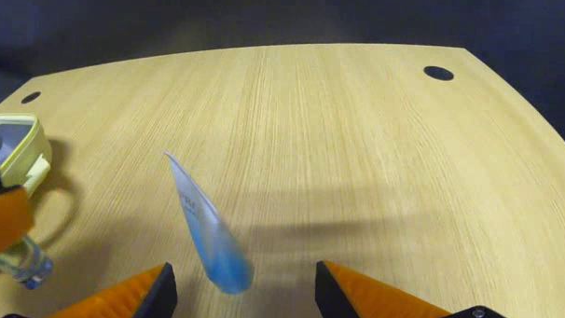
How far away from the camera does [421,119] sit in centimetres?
34.0

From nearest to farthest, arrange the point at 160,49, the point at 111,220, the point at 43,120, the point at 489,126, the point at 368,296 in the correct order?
the point at 368,296 → the point at 111,220 → the point at 489,126 → the point at 43,120 → the point at 160,49

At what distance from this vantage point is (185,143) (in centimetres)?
34.1

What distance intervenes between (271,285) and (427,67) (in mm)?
436

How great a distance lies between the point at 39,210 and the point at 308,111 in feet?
1.174

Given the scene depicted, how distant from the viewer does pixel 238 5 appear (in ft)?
1.490

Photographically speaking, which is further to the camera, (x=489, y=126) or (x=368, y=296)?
(x=489, y=126)

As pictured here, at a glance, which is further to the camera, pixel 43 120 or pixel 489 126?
pixel 43 120

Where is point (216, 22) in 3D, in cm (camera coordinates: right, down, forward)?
(-11.3, -28.1, 48.5)

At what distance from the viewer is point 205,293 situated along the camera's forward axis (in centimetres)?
20.1

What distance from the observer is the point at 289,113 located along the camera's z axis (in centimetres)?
37.0

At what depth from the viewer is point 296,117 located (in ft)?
1.186

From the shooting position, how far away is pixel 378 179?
27.7 cm

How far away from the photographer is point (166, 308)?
0.123m

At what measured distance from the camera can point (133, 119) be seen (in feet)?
1.256

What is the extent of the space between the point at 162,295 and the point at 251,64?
0.443 m

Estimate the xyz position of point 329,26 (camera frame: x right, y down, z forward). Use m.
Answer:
(0.092, -0.266, 0.488)

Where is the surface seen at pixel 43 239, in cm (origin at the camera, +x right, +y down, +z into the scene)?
(-24.6, 10.3, 23.2)

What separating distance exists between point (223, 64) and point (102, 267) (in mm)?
411

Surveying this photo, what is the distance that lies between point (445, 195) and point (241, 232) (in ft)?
0.627

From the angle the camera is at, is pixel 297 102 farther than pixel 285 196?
Yes

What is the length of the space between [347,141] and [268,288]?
192 millimetres

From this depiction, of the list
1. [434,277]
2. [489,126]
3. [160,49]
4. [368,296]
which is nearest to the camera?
[368,296]
